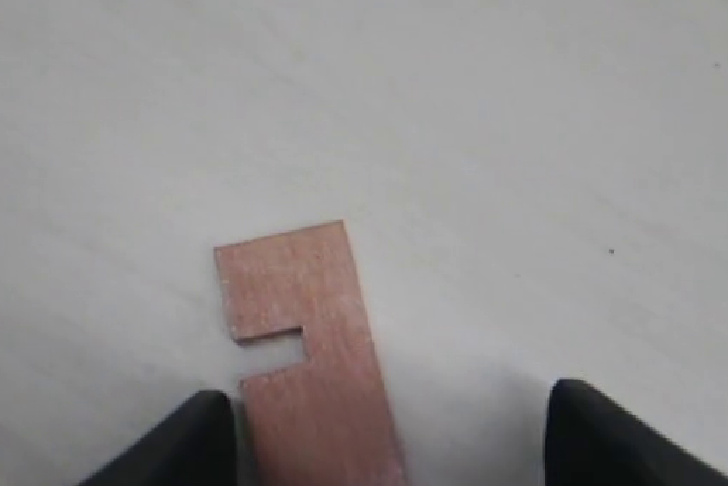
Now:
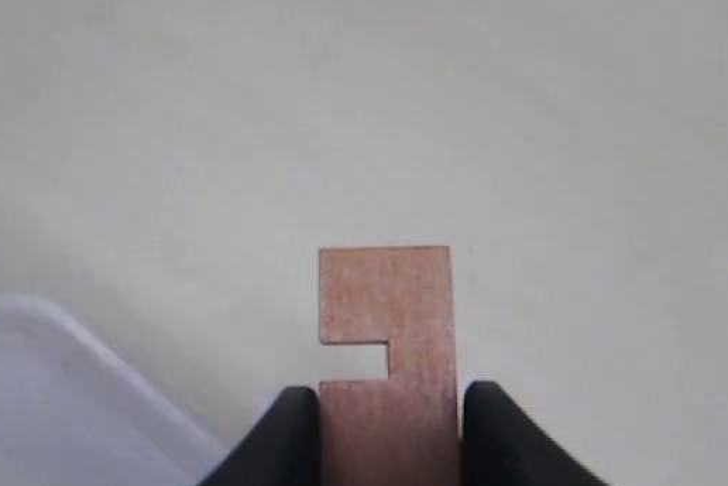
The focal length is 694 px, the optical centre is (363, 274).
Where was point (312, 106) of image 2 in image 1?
[301, 51]
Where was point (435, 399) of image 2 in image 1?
moved
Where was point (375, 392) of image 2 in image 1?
moved
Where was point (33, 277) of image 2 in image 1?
out of view
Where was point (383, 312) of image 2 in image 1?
moved
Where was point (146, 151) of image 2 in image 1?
[15, 161]
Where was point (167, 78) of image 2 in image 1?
[44, 30]
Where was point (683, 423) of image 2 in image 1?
out of view
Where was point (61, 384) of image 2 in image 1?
out of view
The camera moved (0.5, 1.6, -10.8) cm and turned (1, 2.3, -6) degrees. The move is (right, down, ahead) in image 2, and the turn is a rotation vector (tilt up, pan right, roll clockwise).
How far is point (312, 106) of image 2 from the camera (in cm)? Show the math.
Match in image 1: (301, 51)
Lens distortion: small
Without the rotation = (301, 51) rotated by (-1, -2.3, 6) degrees = (296, 57)
Disparity in y = 57 − 106 = -49 px
Pixels from centre = 57 − 274 = -217 px
Depth = (focal length × move down − pixels from centre × move ahead) ÷ disparity = (694 × 1.6 − (-217) × (-10.8)) ÷ (-49) = (1110.4 − 2343.6) ÷ (-49) = -1233.2 ÷ (-49) = 25.2 cm
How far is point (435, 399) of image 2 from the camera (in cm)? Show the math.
Match in image 1: it moved, so can't triangulate
Depth ≈ 12.5 cm
